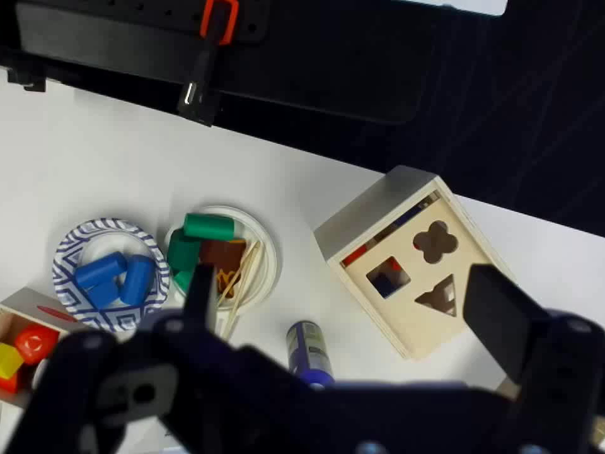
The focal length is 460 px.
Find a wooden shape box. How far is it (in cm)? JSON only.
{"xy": [414, 278], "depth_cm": 49.8}
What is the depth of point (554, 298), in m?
0.633
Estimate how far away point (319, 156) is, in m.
0.604
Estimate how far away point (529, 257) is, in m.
0.623
